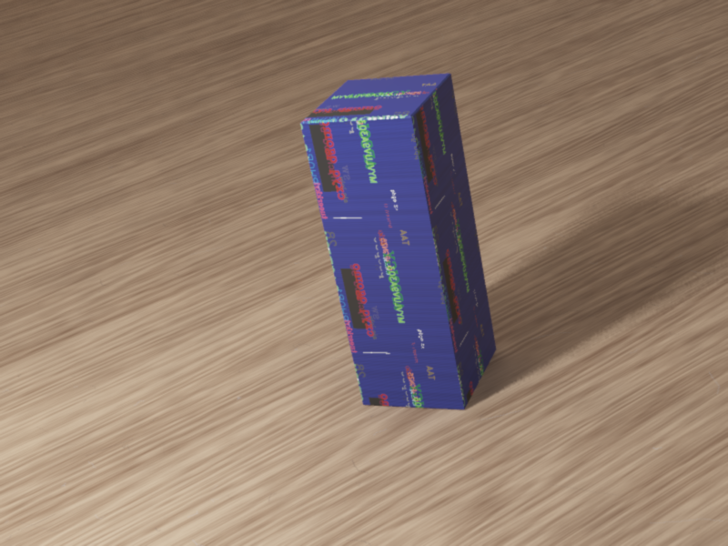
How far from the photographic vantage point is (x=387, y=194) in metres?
0.70

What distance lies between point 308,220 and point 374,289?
0.35m

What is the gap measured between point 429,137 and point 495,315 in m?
0.20

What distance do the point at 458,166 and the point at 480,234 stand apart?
0.801 ft

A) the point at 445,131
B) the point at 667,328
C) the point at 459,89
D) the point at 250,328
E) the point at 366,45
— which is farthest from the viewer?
the point at 366,45

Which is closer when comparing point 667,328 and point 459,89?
point 667,328

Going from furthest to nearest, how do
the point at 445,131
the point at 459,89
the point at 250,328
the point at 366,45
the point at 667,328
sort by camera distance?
the point at 366,45, the point at 459,89, the point at 250,328, the point at 667,328, the point at 445,131

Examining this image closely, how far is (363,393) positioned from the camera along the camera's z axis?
30.40 inches

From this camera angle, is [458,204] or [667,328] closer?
[458,204]

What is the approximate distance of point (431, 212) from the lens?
697 millimetres

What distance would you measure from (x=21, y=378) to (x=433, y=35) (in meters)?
0.82

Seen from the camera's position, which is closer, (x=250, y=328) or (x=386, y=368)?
(x=386, y=368)

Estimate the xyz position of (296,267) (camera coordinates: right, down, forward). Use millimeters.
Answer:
(-55, -4, 987)

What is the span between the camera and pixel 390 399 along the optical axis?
767 mm

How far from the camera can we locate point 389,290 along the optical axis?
2.388 feet

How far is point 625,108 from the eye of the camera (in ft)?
3.85

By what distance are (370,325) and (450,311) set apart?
5.2 cm

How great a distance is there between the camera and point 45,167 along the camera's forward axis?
135.4 centimetres

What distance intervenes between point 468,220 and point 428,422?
4.99 inches

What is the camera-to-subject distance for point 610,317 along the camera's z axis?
0.82 metres

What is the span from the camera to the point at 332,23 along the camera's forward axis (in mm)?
1701

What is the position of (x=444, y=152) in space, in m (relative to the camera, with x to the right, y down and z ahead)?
(0.047, -0.071, 0.716)

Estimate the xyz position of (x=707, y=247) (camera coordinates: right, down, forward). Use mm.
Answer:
(249, -19, 883)
